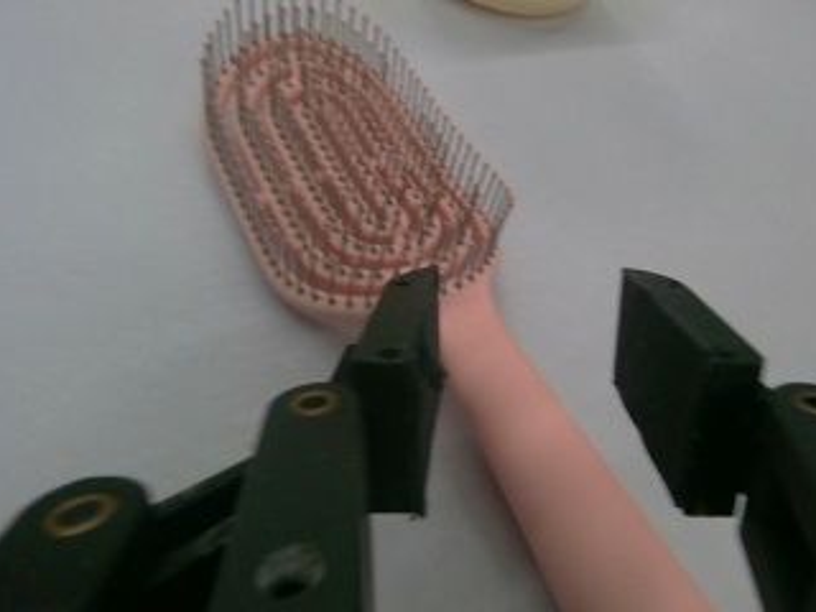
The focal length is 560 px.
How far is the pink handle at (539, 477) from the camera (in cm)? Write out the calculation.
Real size ≈ 2.6 cm
Endpoints: (506, 500), (591, 444)
Size in the image = sqrt((591 - 506)^2 + (500 - 444)^2) = 102 px
Depth = focal length * real size / size in the image = 560 * 2.6 / 102 = 14.3 cm
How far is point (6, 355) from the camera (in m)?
0.137
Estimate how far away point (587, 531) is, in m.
0.128
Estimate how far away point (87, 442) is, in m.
0.130
